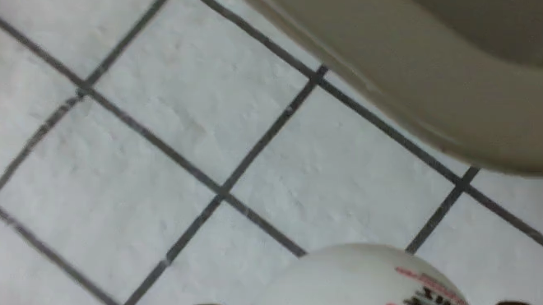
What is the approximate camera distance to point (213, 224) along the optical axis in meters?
0.161

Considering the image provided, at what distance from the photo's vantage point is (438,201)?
0.502 ft

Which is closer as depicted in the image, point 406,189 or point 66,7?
point 406,189

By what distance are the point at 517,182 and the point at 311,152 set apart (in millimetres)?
44

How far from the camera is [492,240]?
0.149 metres

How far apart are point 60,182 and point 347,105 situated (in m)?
0.066

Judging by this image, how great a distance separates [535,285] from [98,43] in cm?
11.0

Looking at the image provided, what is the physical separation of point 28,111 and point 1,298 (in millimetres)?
42

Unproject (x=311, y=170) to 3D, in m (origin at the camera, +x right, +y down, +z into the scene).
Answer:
(0.009, 0.004, 0.159)

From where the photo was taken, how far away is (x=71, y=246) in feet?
0.543

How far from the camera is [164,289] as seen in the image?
16.0 centimetres

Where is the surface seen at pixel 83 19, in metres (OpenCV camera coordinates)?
(-0.043, -0.031, 0.177)

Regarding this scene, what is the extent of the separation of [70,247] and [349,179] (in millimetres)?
62

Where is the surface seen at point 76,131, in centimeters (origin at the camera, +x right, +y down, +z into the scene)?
(-4.3, -0.5, 17.1)

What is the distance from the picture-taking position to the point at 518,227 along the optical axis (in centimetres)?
14.9

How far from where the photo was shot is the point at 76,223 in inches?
6.55

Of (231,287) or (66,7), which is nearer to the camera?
(231,287)

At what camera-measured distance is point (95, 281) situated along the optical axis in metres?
0.163

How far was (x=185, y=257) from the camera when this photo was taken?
160 mm

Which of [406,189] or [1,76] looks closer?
[406,189]

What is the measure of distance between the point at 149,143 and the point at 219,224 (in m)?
0.024
